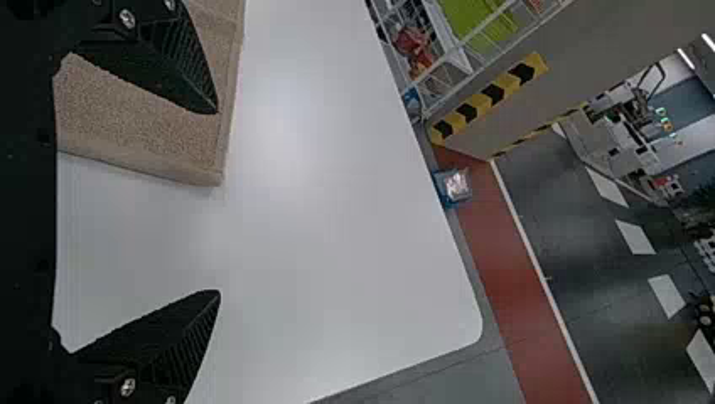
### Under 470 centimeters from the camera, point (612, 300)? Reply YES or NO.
YES

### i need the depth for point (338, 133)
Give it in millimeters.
429 millimeters or so.

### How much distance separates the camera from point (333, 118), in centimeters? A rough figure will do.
Around 44 centimeters.

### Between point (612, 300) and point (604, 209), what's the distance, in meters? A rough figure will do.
2.23 meters

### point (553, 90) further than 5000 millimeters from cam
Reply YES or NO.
NO

